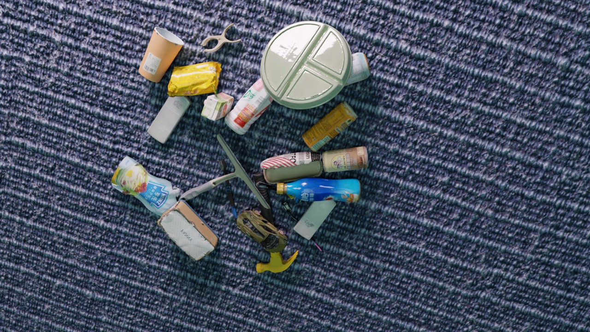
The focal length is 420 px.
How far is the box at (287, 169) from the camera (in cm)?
112.5
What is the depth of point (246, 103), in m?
1.06
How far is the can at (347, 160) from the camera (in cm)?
111.1
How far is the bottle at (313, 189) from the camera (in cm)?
112.2
